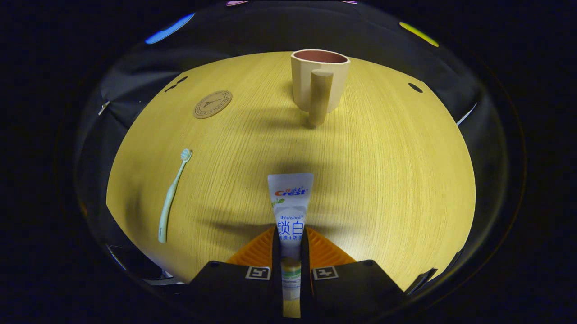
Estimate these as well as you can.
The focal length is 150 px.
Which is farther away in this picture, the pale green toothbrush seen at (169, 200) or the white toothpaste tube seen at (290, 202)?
pale green toothbrush
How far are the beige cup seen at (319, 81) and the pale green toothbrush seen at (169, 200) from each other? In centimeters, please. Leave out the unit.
27.6
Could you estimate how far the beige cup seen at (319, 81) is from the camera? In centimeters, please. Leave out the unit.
11.9
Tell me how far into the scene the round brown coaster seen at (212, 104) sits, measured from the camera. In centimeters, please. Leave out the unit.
25.3
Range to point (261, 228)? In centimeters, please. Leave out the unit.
15.4
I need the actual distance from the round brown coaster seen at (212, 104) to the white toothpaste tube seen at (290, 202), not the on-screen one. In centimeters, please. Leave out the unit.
27.7
